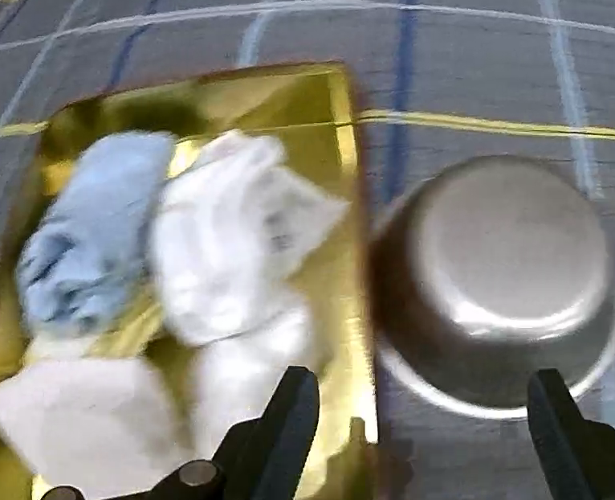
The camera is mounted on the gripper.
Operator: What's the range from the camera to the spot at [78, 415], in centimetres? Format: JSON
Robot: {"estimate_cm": 15.2}
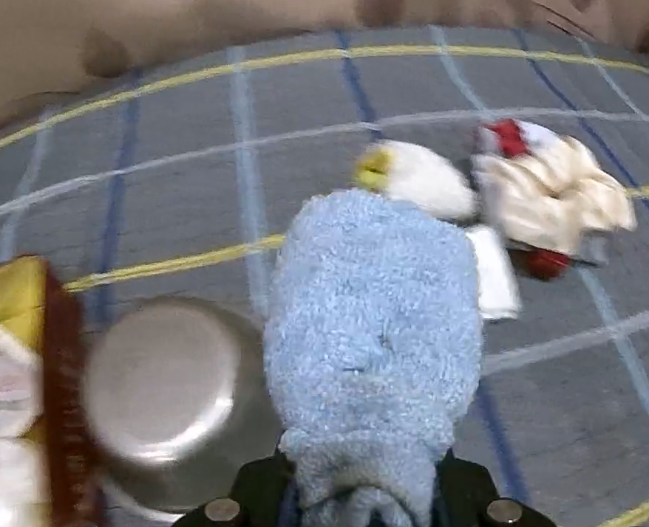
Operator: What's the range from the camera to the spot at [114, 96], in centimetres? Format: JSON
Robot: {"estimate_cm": 40.1}
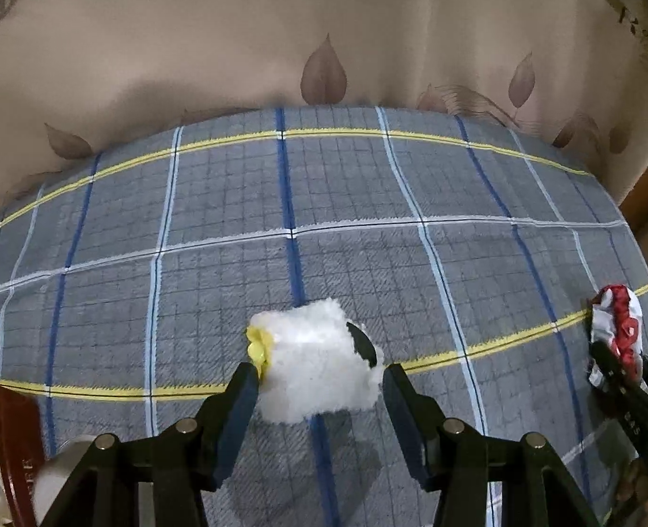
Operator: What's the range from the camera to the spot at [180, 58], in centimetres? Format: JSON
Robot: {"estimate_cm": 19.1}
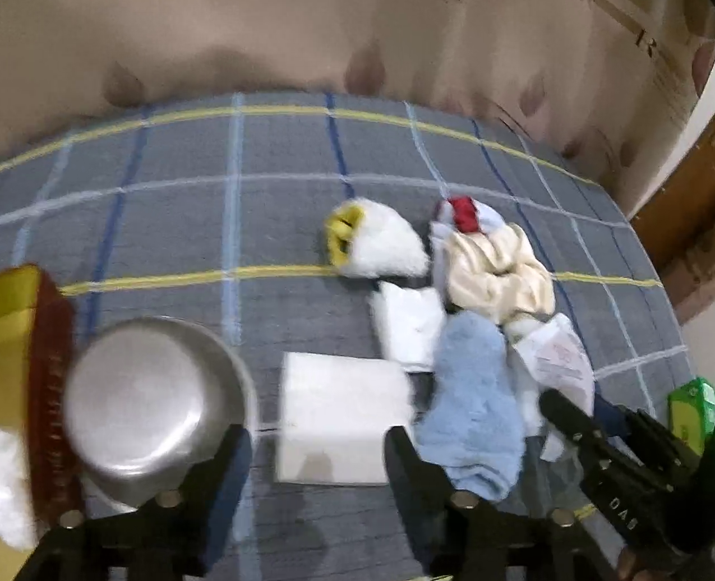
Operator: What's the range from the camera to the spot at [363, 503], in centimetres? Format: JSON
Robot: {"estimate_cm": 16.7}
